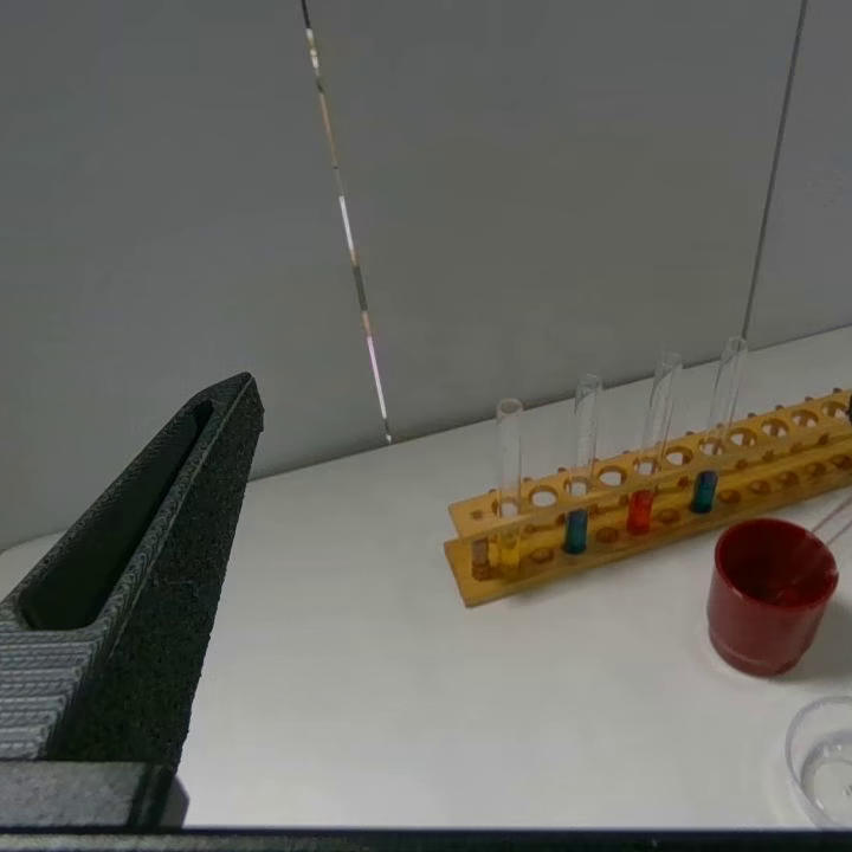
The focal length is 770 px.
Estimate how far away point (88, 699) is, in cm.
7.2
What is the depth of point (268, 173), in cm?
58.1
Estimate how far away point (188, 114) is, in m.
0.535
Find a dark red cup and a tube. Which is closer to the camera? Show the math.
Dark red cup: pixel (778, 569), depth: about 56.6 cm
Tube: pixel (662, 394), depth: about 76.7 cm
Depths: 56.6 < 76.7
Closer to the camera: dark red cup
